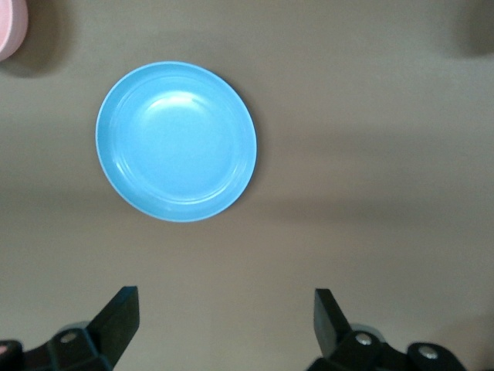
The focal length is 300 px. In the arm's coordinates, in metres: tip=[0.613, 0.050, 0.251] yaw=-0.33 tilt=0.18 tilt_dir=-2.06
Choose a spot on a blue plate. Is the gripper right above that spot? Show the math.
Blue plate: at (176, 141)
Going straight down, the gripper lands at: (243, 180)
Offset right in the picture ~ -0.086 m
Offset up in the picture ~ 0.049 m
Picture right, in the arm's axes = (cos(yaw), sin(yaw)) = (cos(-0.33), sin(-0.33)) = (0.946, -0.324)
Picture up, in the arm's axes = (-sin(yaw), cos(yaw)) = (0.324, 0.946)
Move = offset right * picture right + offset up * picture up = -0.086 * (0.946, -0.324) + 0.049 * (0.324, 0.946) = (-0.065, 0.074) m
New position = tip + move = (0.613, 0.050) + (-0.065, 0.074) = (0.548, 0.124) m
Distance to move = sqrt((-0.065)**2 + 0.074**2) = 0.098 m
Lined up (within 0.02 m)? 0.098 >= 0.02, so no
